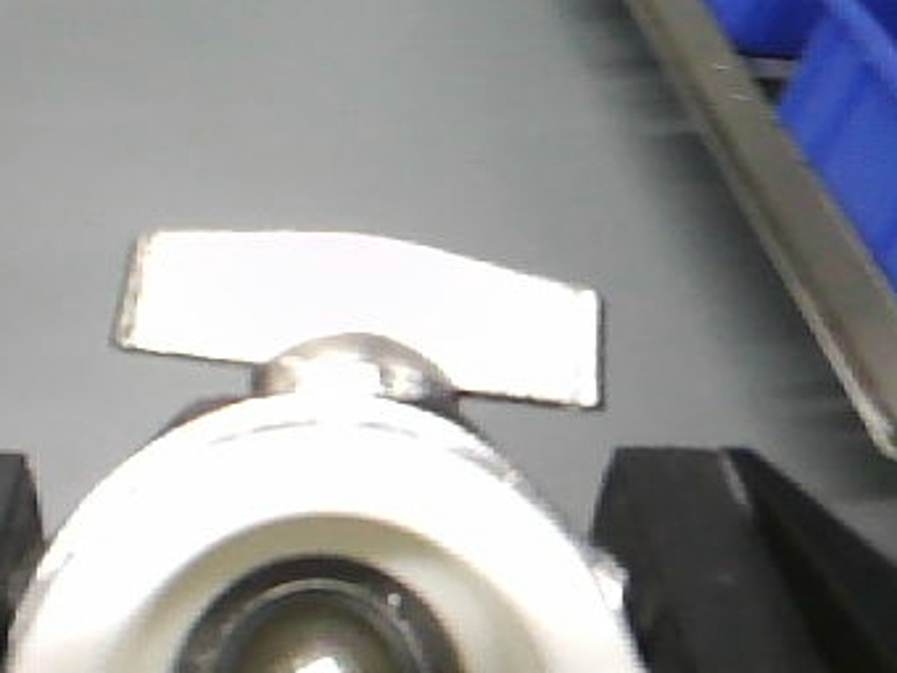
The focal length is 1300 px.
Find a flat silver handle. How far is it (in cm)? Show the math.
Pixel: (354, 315)
Endpoints: (129, 277), (599, 338)
Span in pixels = sqrt((599 - 129)**2 + (338 - 277)**2) = 474 px
Actual span ~ 9.4 cm
Depth = focal length * actual span / span in pixels = 1300 * 9.4 / 474 = 25.8 cm
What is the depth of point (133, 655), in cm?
9.7
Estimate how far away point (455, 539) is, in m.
0.10
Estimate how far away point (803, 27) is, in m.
1.55
